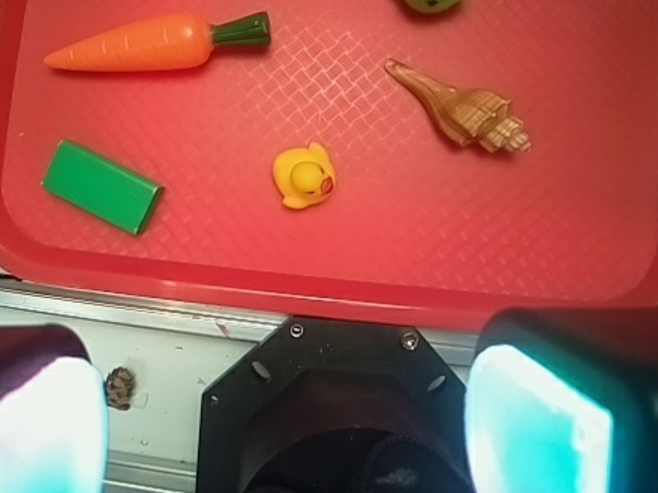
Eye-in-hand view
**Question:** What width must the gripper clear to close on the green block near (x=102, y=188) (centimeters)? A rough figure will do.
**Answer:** Around 3 centimeters across.

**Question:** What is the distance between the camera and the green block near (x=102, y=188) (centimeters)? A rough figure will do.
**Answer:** Around 27 centimeters.

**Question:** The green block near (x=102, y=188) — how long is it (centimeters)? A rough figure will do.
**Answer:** 6 centimeters end to end.

